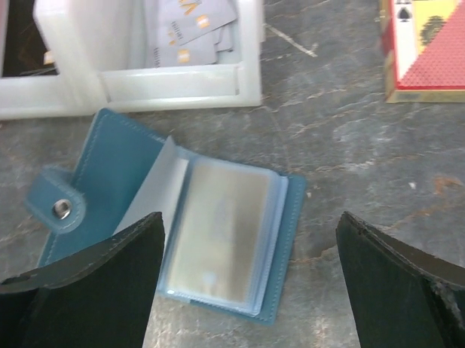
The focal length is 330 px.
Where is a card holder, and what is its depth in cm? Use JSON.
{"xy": [227, 203], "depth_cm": 22.4}
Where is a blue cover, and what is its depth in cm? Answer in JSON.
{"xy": [101, 186], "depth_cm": 18.7}
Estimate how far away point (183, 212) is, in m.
0.22
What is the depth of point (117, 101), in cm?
22.5
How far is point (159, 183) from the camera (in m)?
0.20
